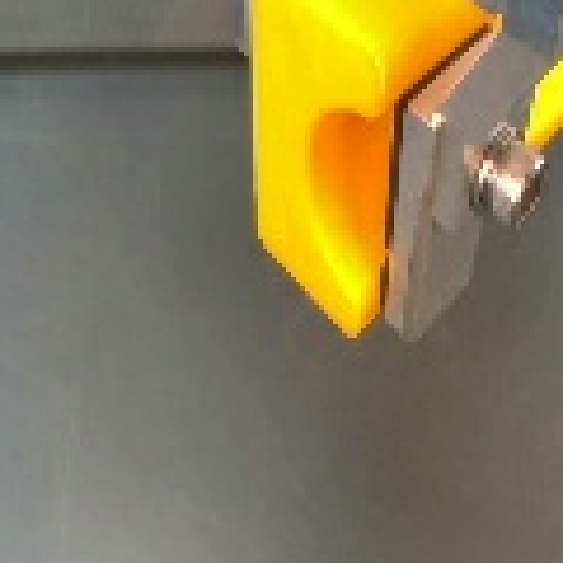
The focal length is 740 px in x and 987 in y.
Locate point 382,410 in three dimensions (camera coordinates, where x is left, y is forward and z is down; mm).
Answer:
(-31, 226, 30)

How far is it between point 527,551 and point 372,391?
0.059m

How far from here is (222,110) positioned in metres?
0.293

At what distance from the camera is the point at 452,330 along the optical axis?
240mm

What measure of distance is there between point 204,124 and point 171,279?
58 mm

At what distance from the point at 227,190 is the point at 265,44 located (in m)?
0.145

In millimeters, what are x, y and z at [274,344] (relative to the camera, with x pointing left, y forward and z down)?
(2, 238, 16)

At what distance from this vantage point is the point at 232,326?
0.794ft

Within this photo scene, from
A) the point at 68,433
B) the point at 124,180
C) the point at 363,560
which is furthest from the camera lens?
the point at 124,180

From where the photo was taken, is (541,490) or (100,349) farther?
(100,349)

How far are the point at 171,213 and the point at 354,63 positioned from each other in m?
0.163

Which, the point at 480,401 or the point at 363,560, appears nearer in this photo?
the point at 363,560

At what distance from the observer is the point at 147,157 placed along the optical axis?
0.920ft

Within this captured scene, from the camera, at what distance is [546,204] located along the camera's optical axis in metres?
0.267

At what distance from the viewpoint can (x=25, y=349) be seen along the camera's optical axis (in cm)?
23.9

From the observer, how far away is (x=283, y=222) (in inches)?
5.66

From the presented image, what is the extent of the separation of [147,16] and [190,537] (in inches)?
6.32

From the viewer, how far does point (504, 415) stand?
22.4 centimetres

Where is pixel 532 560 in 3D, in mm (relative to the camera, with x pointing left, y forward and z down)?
(-71, 201, 59)

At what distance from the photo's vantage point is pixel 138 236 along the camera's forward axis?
26.2 centimetres

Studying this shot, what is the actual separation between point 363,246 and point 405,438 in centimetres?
9.4

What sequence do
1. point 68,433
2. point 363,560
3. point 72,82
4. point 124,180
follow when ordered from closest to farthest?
point 363,560
point 68,433
point 124,180
point 72,82

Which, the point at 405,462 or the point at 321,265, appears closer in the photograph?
the point at 321,265
